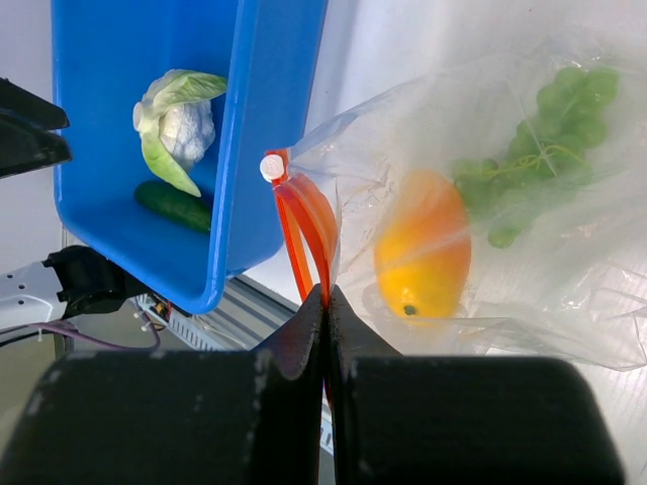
the zip-top bag at 475,202 camera depth = 13 inches.
Euclidean the orange-yellow fruit at 422,243–the zip-top bag at 475,202 = 4 inches.
farthest of the orange-yellow fruit at 422,243 and the point at 543,95 = The point at 543,95.
camera range to the point at 226,103 = 12 inches.
camera proximity the point at 253,25 vs the point at 248,228 = The point at 253,25.
nearer the camera, the point at 515,201 or the point at 147,134 = The point at 515,201.
